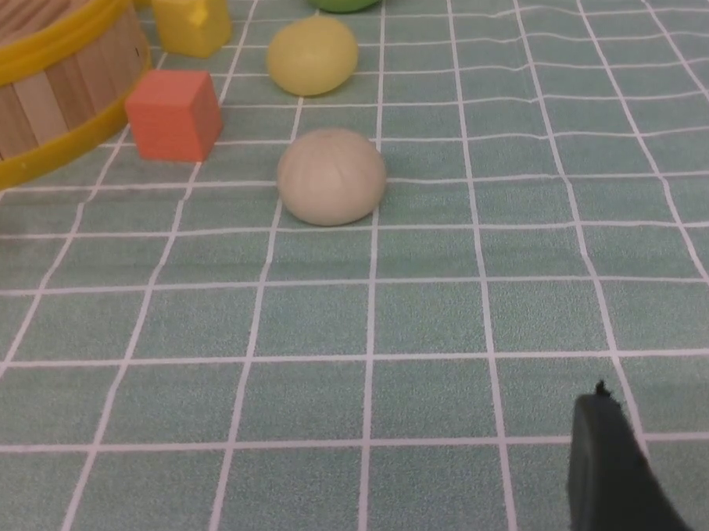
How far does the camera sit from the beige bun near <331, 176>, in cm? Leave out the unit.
32.3

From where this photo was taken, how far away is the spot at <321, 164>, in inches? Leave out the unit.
12.8

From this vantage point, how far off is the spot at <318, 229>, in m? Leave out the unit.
0.340

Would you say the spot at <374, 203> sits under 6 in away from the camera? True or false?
False.

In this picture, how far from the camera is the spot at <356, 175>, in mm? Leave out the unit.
324

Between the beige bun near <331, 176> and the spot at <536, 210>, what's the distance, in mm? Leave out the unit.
95

